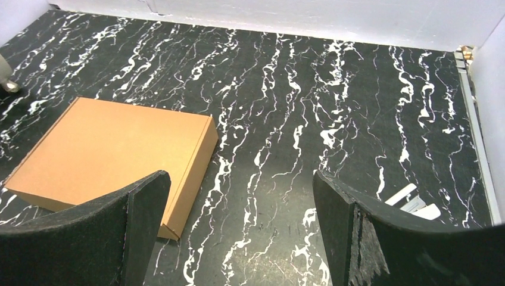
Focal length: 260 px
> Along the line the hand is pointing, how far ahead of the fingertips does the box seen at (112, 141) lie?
18.2 centimeters or so.
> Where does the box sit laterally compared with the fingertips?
About 20.8 centimeters left, I think.
